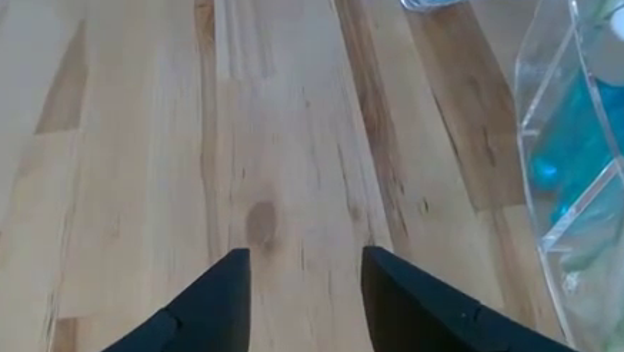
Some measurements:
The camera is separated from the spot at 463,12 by 31.4 centimetres.
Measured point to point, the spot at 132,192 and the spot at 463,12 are 23.9 centimetres apart.
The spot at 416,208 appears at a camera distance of 24.2 centimetres.
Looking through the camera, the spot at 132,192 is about 25.8 centimetres away.
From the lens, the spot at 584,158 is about 19.5 centimetres away.
